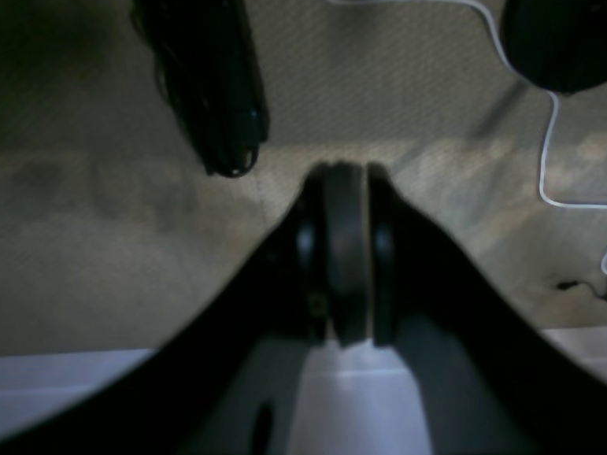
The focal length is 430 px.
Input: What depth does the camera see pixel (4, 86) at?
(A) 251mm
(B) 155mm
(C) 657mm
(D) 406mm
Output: (C)
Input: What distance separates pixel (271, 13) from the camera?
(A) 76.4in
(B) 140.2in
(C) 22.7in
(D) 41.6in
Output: (C)
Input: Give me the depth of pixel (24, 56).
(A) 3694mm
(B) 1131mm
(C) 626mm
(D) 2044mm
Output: (C)
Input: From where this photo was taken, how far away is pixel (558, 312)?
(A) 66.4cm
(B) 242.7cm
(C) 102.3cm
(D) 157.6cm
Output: (C)
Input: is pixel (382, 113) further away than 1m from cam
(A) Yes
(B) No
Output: (B)
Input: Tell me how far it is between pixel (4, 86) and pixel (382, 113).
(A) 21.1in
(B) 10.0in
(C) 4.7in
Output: (A)
